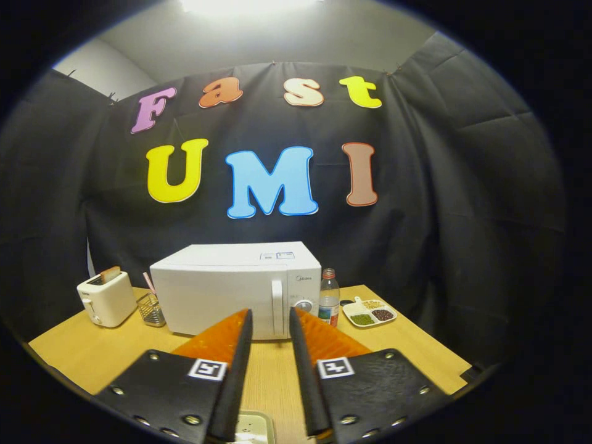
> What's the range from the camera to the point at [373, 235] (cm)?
78.7 cm
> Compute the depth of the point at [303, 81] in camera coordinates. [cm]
73.5 cm
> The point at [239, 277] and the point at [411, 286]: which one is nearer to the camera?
the point at [239, 277]
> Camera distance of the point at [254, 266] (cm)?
40.7 cm
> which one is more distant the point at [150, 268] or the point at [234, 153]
the point at [234, 153]
